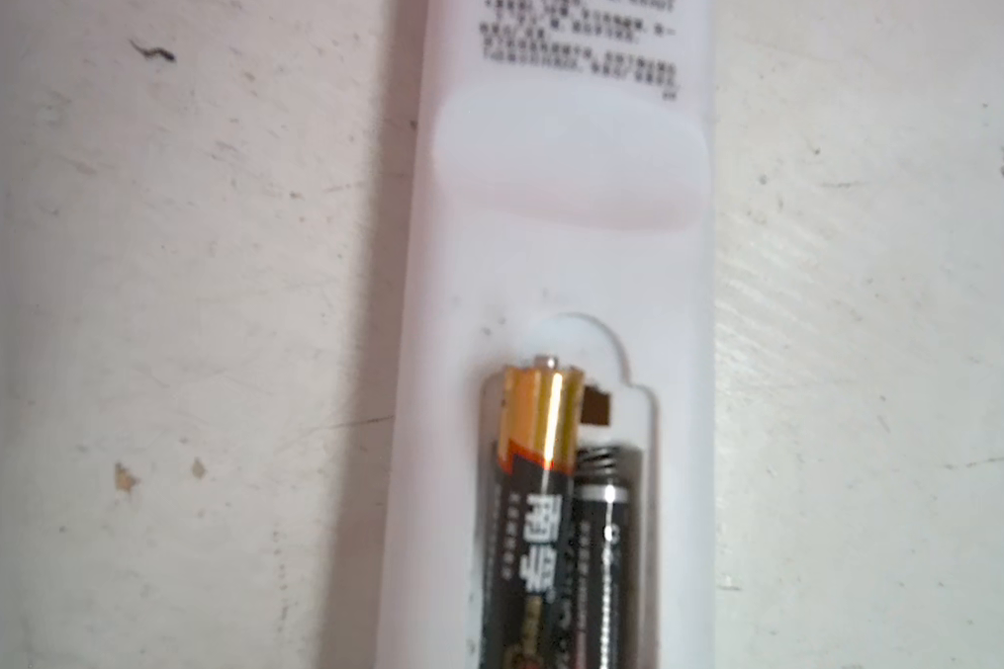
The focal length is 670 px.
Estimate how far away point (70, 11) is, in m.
0.098
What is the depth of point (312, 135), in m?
0.107
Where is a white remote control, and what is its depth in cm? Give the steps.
Location: (554, 220)
Endpoints: (397, 422), (712, 422)
Size in the image = 712 - 397 = 315 px
True size ≈ 4.6 cm
Distance from the camera = focal length * true size / size in the image = 670 * 4.6 / 315 = 9.8 cm
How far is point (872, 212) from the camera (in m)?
0.143
